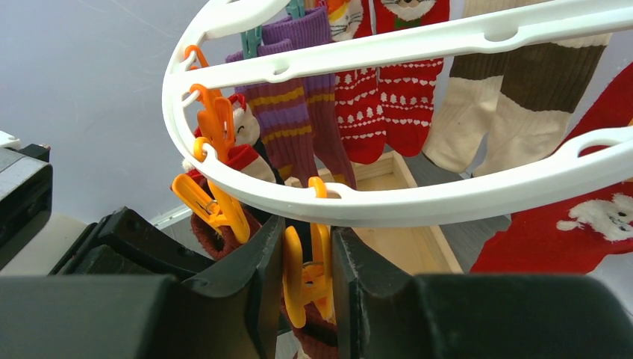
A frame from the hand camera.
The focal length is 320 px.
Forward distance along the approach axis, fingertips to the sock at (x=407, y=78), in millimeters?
271 millimeters
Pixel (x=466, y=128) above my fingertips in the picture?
Yes
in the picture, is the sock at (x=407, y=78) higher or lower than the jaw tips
Higher
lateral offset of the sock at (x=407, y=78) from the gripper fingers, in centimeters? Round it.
Right 12 centimeters
